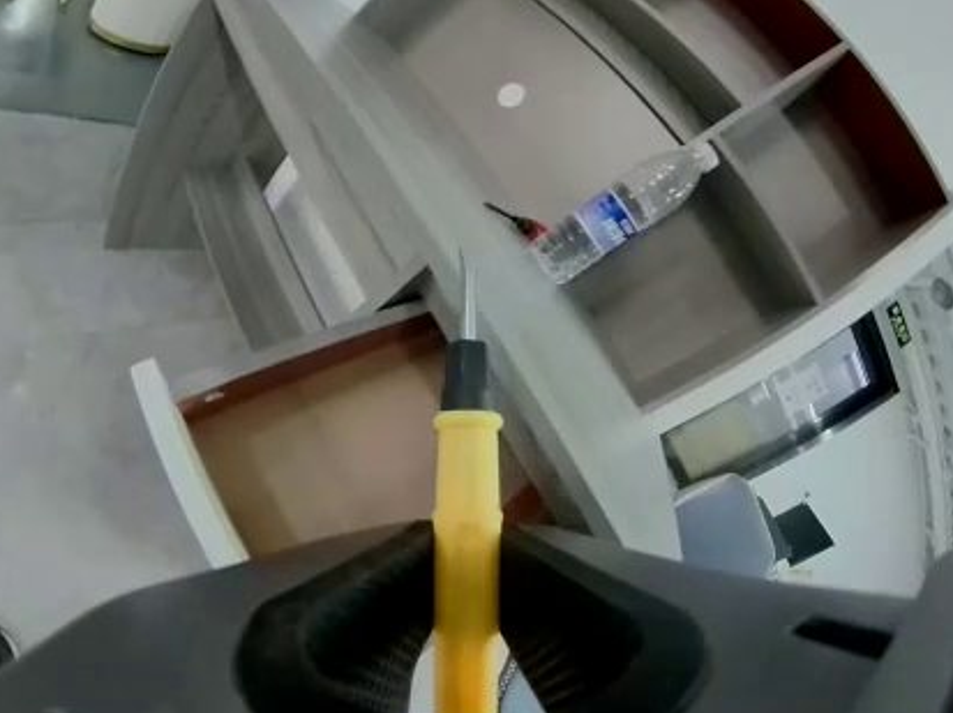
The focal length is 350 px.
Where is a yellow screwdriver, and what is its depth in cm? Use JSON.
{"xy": [464, 518], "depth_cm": 9.8}
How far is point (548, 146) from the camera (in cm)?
51.8
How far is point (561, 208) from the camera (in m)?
0.532
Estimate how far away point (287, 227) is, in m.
0.767
